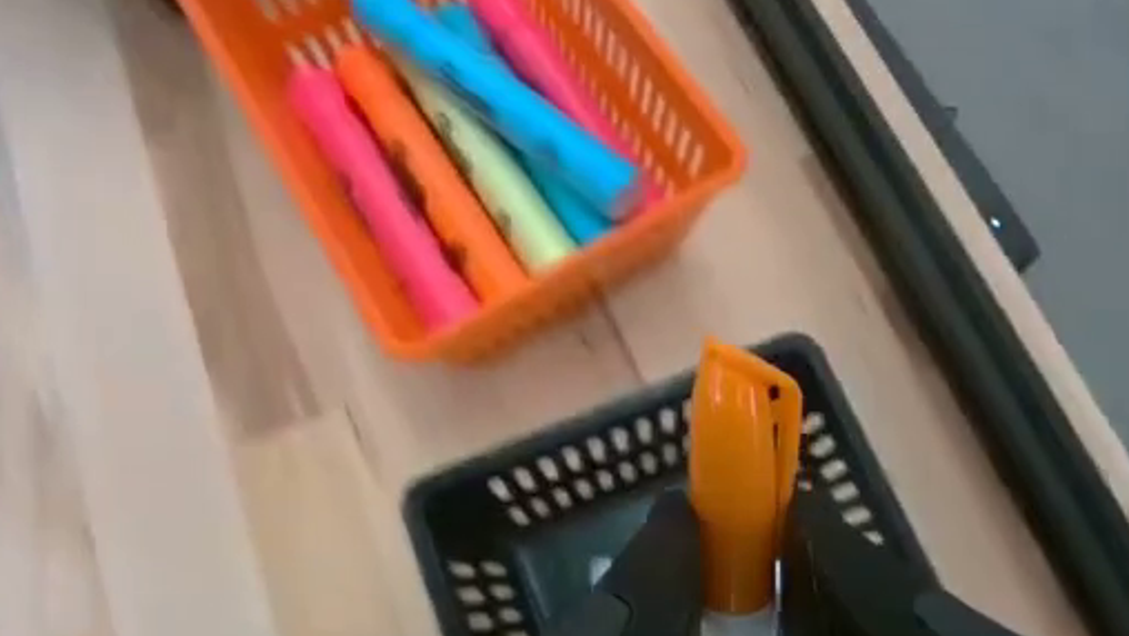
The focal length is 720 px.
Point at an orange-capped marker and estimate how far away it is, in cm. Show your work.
Position in the image: (745, 412)
Edge pixels: (737, 613), (749, 355)
Size in the image = sqrt((749 - 737)^2 + (613 - 355)^2) = 258 px
Actual size: about 3.8 cm
Distance from the camera = focal length * actual size / size in the image = 720 * 3.8 / 258 = 10.6 cm
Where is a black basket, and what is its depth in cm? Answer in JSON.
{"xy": [523, 514], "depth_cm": 21.0}
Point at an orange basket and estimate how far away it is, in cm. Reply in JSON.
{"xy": [252, 23], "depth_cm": 23.3}
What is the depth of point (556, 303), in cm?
22.0
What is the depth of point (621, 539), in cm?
22.2
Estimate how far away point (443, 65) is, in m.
0.233
